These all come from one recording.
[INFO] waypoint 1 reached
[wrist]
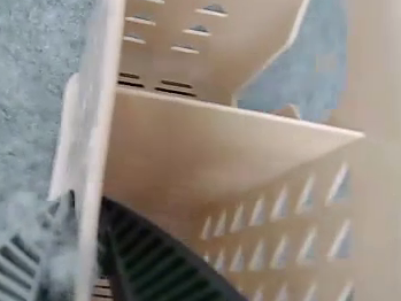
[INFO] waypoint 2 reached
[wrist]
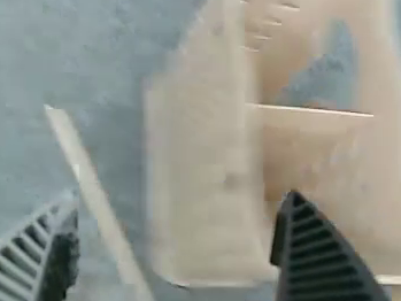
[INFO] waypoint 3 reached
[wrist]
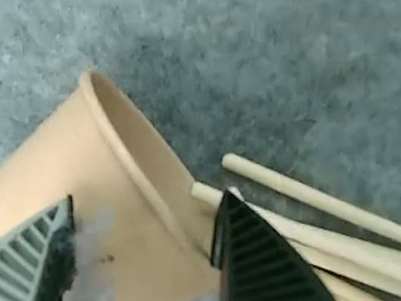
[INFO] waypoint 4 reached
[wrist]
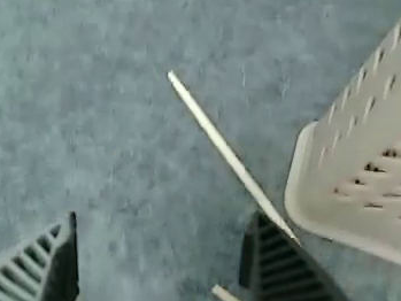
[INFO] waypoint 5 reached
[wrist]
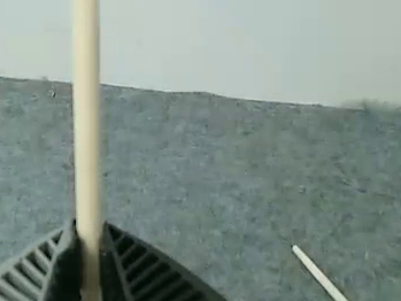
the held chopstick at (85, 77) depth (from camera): 12.5 centimetres
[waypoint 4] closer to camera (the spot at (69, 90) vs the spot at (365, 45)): the spot at (69, 90)
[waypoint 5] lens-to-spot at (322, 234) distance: 37.2 centimetres
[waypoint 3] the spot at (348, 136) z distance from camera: 17.7 centimetres
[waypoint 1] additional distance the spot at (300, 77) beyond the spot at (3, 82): 7.2 centimetres
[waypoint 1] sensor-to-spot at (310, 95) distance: 30.5 centimetres
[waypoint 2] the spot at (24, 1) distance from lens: 31.7 centimetres
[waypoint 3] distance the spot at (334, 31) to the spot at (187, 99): 4.9 centimetres
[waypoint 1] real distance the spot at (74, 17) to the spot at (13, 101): 5.5 centimetres
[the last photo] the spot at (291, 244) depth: 36.5 centimetres
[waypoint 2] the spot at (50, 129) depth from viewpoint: 31.2 centimetres
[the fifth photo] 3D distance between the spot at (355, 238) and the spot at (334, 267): 3.1 centimetres
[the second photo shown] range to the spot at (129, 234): 31.3 centimetres
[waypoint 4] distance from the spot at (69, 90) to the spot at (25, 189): 6.1 centimetres
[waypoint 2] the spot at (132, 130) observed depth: 33.3 centimetres
